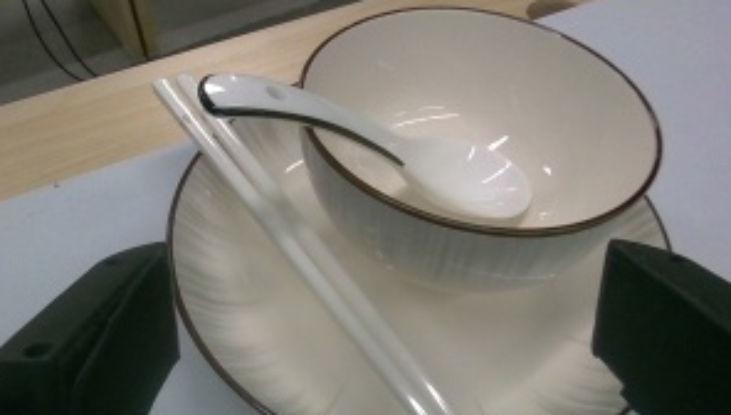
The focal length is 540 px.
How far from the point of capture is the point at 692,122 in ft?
0.97

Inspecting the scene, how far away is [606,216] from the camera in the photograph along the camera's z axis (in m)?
0.15

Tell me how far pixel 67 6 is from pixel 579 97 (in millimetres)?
1714

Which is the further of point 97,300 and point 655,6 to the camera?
point 655,6

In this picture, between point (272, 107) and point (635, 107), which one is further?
point (635, 107)

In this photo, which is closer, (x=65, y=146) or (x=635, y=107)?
(x=635, y=107)

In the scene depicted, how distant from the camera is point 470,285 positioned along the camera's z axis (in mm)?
163

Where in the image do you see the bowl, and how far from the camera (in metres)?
(564, 87), 0.208 metres

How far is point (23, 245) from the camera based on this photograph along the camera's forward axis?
0.695 ft

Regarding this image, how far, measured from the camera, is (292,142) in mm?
242

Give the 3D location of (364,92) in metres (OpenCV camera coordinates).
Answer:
(-0.001, -0.044, 0.207)

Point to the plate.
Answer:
(255, 319)

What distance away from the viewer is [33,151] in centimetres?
27.9

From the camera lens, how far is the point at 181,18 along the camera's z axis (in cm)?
148.5

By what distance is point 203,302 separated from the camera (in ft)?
0.58

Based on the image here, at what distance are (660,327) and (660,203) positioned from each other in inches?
7.70

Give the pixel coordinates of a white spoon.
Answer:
(453, 171)

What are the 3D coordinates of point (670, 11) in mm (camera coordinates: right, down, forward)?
(200, -129, 370)

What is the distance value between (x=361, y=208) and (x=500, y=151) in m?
0.09

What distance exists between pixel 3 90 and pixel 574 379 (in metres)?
1.52
